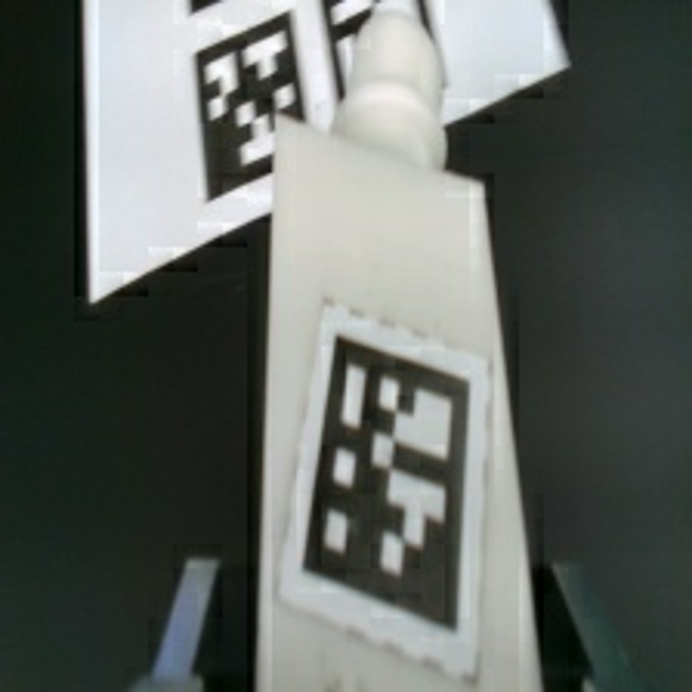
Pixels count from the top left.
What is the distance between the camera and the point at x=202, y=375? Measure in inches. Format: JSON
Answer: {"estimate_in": 7.7}
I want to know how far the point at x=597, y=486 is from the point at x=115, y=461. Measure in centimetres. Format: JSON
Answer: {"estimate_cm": 18.0}
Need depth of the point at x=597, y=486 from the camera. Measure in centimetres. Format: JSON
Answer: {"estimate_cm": 17.3}
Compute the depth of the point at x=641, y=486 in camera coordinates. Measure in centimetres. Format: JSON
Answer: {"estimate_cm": 17.2}
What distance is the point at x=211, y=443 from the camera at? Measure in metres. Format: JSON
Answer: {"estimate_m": 0.189}
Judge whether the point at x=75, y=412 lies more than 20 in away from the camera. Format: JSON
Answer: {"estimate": false}
